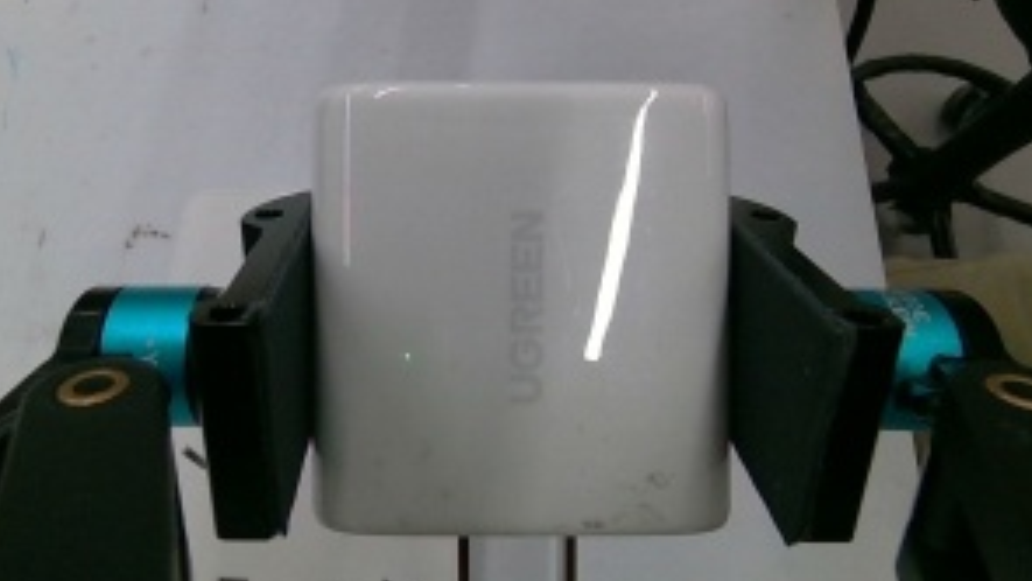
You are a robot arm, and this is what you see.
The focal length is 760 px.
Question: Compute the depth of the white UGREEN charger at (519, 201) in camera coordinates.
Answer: It's roughly 7.6 cm from the lens.

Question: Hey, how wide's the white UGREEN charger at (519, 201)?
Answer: 4.1 cm wide.

